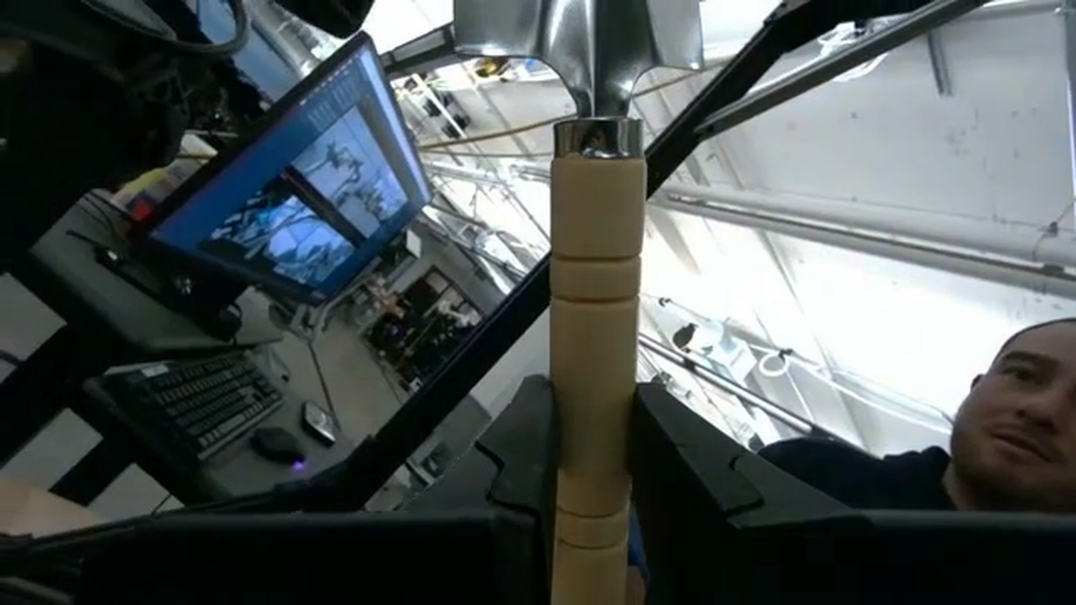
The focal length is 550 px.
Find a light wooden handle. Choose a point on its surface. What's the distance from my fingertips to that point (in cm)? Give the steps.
Where the fingertips would meet: at (593, 403), depth ≈ 11.0 cm
Light wooden handle: at (599, 185), depth ≈ 9.0 cm
Ahead = object depth − fingertip depth = 9.0 − 11.0 = -2.0 cm
Right of the fingertips ≈ -0.1 cm
Down from the fingertips ≈ -3.9 cm
Total distance = √(ahead² + right² + down²) = √((-2.0)² + (-0.1)² + (-3.9)²) = 4.4 cm
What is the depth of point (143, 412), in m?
0.723
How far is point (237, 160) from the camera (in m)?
0.700
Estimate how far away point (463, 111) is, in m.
4.902
